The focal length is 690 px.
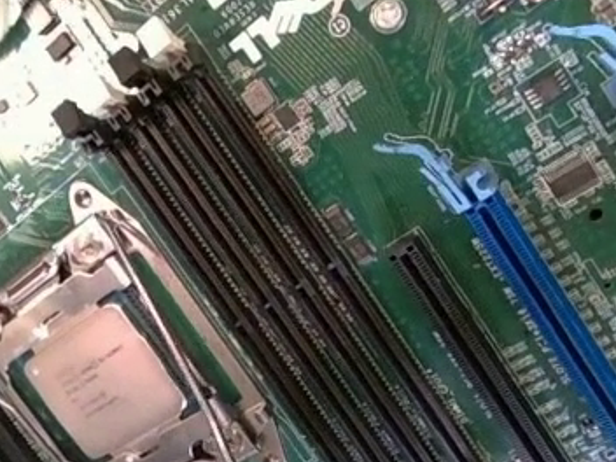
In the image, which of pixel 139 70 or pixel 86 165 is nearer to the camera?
pixel 139 70

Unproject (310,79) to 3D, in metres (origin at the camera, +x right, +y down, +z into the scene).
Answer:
(0.000, -0.037, 0.177)

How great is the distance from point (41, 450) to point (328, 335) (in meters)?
0.11

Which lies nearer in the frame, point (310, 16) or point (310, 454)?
point (310, 16)

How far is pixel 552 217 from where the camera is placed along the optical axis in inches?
6.86

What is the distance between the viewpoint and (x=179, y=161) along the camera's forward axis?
0.595 feet

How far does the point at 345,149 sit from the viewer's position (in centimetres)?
17.9

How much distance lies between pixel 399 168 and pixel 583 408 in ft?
0.26

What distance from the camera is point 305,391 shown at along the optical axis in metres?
0.19

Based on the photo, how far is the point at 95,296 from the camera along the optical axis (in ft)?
0.63

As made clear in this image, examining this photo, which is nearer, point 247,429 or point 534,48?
point 534,48

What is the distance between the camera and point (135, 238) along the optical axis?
19.2cm

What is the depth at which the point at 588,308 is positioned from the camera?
6.98 inches

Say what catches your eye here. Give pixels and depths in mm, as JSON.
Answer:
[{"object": "cpu", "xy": [105, 382], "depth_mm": 197}, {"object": "motherboard", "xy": [357, 163], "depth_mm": 179}]

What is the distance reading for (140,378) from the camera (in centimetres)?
19.4

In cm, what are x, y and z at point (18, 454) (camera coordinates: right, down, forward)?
(-9.7, 7.4, 21.4)

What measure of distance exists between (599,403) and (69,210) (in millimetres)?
149

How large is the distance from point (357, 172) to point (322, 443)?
76mm
